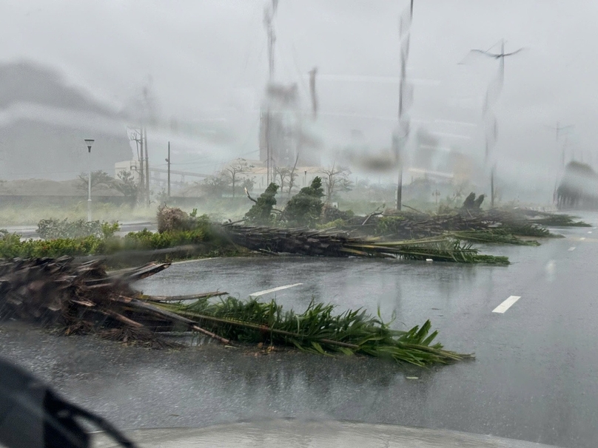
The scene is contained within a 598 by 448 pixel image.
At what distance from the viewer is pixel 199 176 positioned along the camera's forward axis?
1025 cm

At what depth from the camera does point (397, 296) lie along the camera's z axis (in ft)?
26.3

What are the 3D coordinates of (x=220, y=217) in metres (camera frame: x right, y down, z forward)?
(-1.46, -0.12, 11.31)

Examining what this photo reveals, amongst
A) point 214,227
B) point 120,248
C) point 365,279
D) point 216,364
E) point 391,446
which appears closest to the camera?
point 391,446

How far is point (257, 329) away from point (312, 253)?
21.3 feet

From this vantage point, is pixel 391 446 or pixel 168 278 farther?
pixel 168 278

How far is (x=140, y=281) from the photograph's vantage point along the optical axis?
20.5 feet

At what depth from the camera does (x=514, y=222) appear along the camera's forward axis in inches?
428

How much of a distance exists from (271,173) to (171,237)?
7.99 ft

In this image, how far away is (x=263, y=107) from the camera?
10.5 metres

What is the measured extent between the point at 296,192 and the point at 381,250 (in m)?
2.10

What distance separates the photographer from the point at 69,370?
4.84 m

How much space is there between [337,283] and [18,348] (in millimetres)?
4672

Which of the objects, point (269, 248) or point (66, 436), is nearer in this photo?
point (66, 436)

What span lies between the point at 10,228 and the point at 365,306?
15.5ft

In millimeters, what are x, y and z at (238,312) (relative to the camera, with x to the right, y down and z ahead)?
(-553, 811, 5586)

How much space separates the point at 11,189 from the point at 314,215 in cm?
584

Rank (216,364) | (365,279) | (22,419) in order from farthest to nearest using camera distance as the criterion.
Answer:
(365,279), (216,364), (22,419)

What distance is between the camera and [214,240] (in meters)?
11.1

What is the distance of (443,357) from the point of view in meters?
5.15

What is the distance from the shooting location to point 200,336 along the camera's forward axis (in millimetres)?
5641

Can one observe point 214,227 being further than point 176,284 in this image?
Yes

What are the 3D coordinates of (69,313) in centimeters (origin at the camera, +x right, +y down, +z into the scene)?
(-221, 86, 585)
